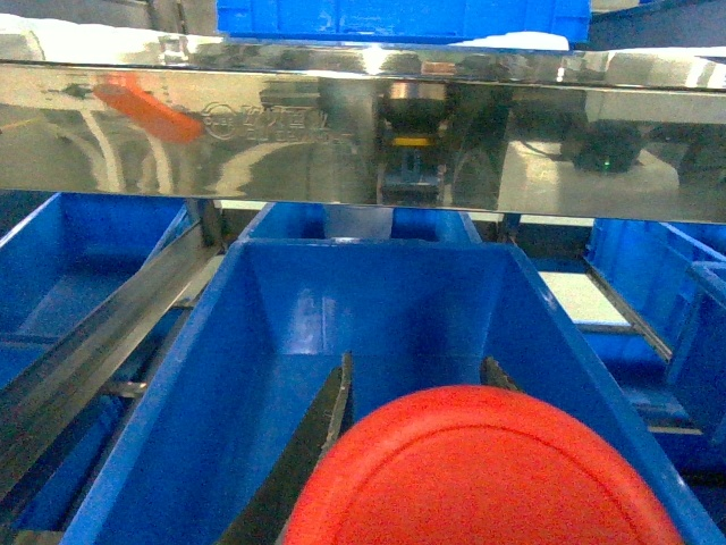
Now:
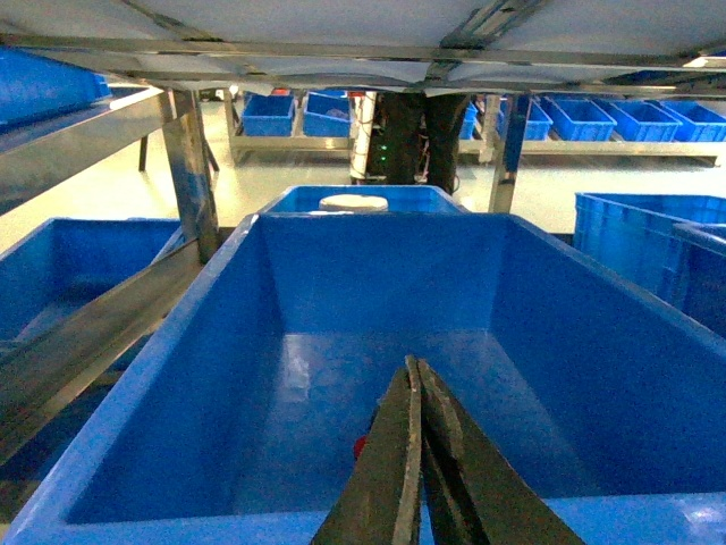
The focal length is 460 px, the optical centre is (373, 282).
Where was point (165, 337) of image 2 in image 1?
[117, 472]
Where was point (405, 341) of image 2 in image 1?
[397, 364]
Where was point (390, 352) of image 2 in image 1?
[379, 381]
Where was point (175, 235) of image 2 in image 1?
[179, 214]
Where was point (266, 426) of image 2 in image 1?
[246, 471]
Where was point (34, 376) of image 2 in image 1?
[29, 404]
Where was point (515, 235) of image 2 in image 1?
[515, 275]
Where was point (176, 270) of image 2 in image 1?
[178, 260]
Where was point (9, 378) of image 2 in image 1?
[2, 413]
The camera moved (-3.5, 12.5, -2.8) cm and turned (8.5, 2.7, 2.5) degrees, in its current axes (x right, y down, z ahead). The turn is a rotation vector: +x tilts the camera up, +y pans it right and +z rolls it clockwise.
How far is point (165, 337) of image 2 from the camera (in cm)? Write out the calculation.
Match in image 1: (117, 472)
Lens distortion: small
Without the rotation = (117, 472) rotated by (-8.5, -2.7, -2.5) degrees = (77, 578)
Parallax in y = 578 - 337 = 241 px
Pixels from centre = 578 - 282 = 296 px
Depth = (focal length * move down - pixels from centre * move ahead) / parallax = (460 * 12.5 - 296 * (-2.8)) / 241 = (5750 - (-828.8)) / 241 = 6578.8 / 241 = 27.3 cm
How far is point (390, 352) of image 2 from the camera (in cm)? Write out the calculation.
Match in image 1: (379, 381)
Lens distortion: small
Without the rotation = (379, 381) rotated by (-8.5, -2.7, -2.5) degrees = (363, 455)
Parallax in y = 455 - 352 = 103 px
Pixels from centre = 455 - 282 = 173 px
Depth = (focal length * move down - pixels from centre * move ahead) / parallax = (460 * 12.5 - 173 * (-2.8)) / 103 = (5750 - (-484.4)) / 103 = 6234.4 / 103 = 60.5 cm
